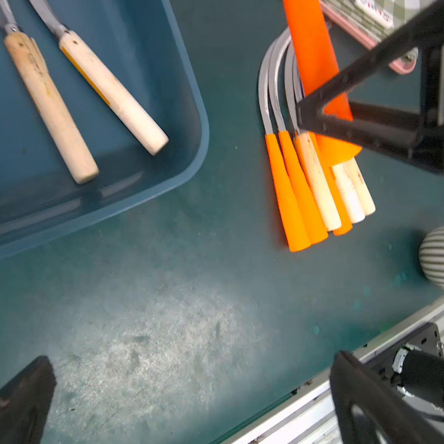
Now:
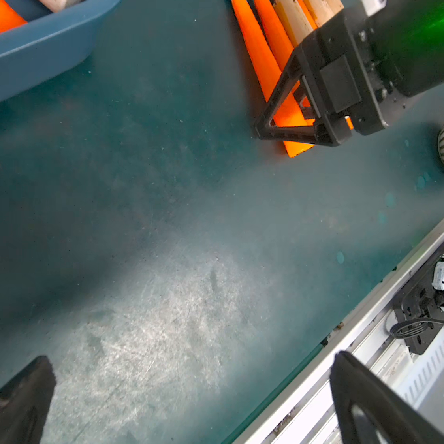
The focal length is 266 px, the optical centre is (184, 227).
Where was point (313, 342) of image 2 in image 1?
[284, 390]
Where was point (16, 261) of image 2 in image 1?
[100, 295]
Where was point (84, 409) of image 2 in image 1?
[121, 397]
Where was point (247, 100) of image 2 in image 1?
[263, 204]
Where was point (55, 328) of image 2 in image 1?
[113, 341]
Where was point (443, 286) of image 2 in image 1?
[399, 370]
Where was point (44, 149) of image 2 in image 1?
[127, 227]
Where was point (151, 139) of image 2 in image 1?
[193, 227]
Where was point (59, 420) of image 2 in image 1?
[105, 401]
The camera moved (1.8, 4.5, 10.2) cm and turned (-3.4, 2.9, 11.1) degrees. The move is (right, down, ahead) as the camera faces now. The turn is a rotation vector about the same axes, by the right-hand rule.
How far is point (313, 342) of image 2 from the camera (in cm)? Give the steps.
Same point in image 1: (284, 390)
Lens distortion: small, but non-square pixels can throw off triangulation
Depth by eye ≈ 26.0 cm
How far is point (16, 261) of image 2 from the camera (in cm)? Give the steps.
Same point in image 1: (100, 295)
Lens distortion: small
Without the rotation = (100, 295) rotated by (3.4, -2.9, -11.1) degrees = (100, 296)
Parallax in x = 100 - 16 = 84 px
Pixels from centre = 100 - 184 = -84 px
Depth = (focal length × move right - pixels from centre × move ahead) / parallax = (266 × 1.8 - (-84) × 10.2) / 84 = (478.8 - (-856.8)) / 84 = 1335.6 / 84 = 15.9 cm
